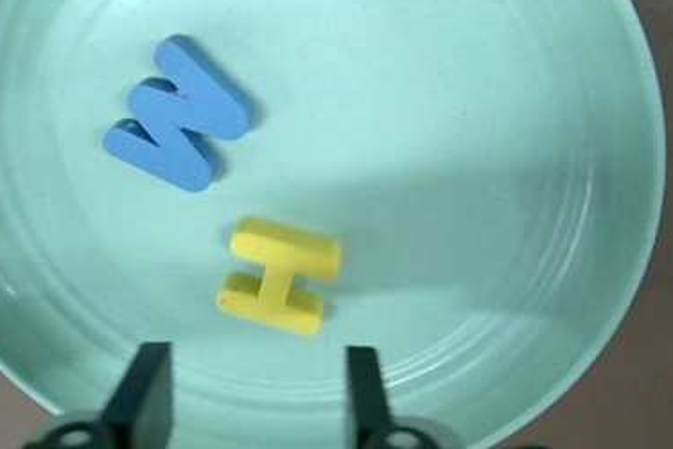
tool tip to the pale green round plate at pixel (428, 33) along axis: 2.0 cm
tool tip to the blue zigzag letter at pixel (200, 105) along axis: 2.7 cm
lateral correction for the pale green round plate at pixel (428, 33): right
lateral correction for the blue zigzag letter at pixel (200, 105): left
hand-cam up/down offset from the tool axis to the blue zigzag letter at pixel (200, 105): up: 7.0 cm
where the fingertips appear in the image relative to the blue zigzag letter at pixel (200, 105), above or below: below
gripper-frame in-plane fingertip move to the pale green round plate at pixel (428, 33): right: 4.3 cm and up: 8.8 cm
